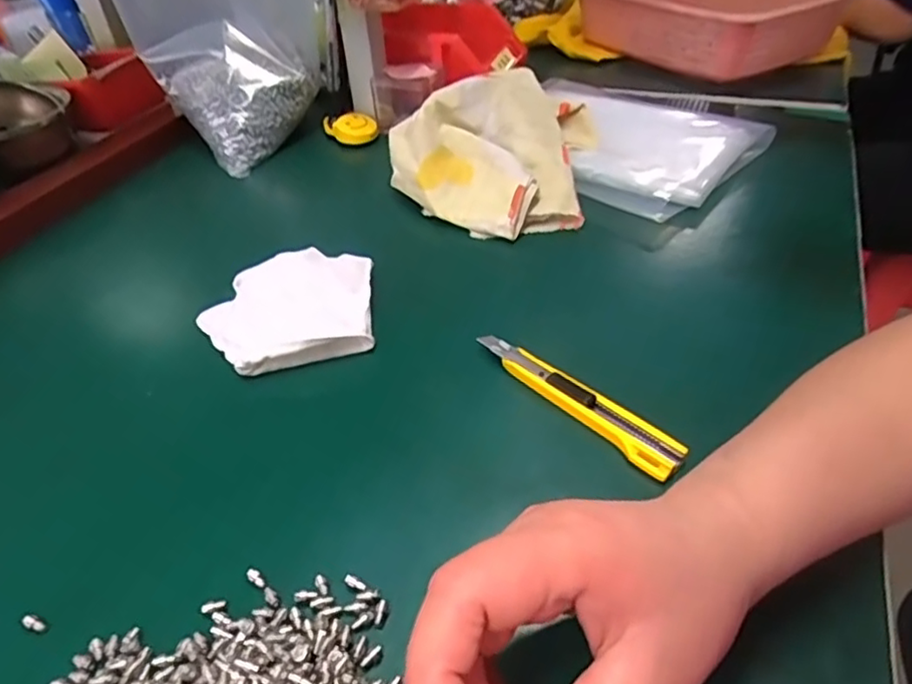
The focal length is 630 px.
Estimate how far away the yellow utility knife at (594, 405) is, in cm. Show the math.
Opposite edges: (479, 336), (678, 468)
Physical span across the line of sight: about 13.1 cm
Span in the image = sqrt((678 - 479)^2 + (468 - 336)^2) = 239 px
Distance = focal length * physical span / span in the image = 630 * 13.1 / 239 = 34.5 cm
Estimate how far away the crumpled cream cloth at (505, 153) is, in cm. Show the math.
Opposite edges: (388, 140), (596, 140)
Physical span across the line of sight: about 17.2 cm
Span in the image = 596 - 388 = 208 px
Distance = focal length * physical span / span in the image = 630 * 17.2 / 208 = 52.1 cm
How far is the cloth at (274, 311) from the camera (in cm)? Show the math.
Opposite edges: (197, 326), (371, 288)
Physical span across the line of sight: about 11.7 cm
Span in the image = sqrt((371 - 197)^2 + (326 - 288)^2) = 178 px
Distance = focal length * physical span / span in the image = 630 * 11.7 / 178 = 41.4 cm
